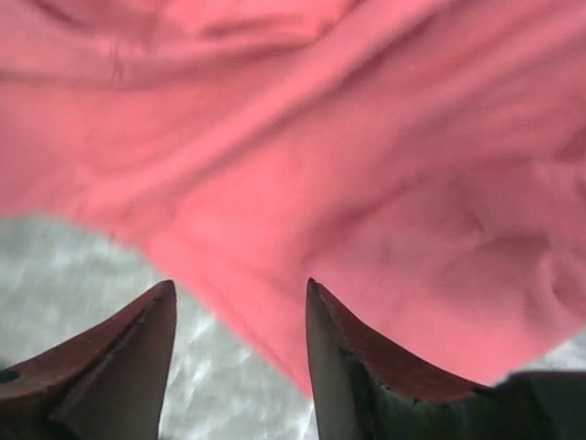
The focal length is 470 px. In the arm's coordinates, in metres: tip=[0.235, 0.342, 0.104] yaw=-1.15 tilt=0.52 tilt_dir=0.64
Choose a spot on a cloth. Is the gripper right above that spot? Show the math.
Cloth: at (394, 126)
Going straight down, the gripper lands at: (270, 205)
Error right in the image ≈ 0.056 m
Error up in the image ≈ 0.040 m
Image right, in the arm's axes = (cos(yaw), sin(yaw)) = (cos(-1.15), sin(-1.15)) = (0.408, -0.913)
Image up, in the arm's axes = (-sin(yaw), cos(yaw)) = (0.913, 0.408)
Move = error right * image right + error up * image up = 0.056 * (0.408, -0.913) + 0.040 * (0.913, 0.408) = (0.059, -0.035) m
Goal = tip + move = (0.235, 0.342) + (0.059, -0.035) = (0.294, 0.307) m
Length of the move = sqrt(0.059^2 + (-0.035)^2) = 0.069 m
Lined up (within 0.02 m)? 0.069 >= 0.02, so no
